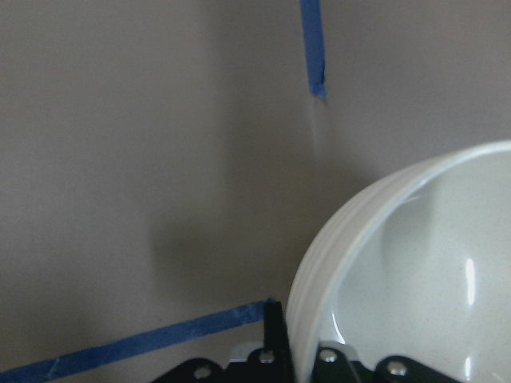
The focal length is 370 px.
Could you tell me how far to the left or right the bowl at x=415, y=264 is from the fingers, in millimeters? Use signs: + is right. 64
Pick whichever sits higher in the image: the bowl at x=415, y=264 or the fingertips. the bowl at x=415, y=264
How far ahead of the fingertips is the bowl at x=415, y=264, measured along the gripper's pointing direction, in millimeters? 23
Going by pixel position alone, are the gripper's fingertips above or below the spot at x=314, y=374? above
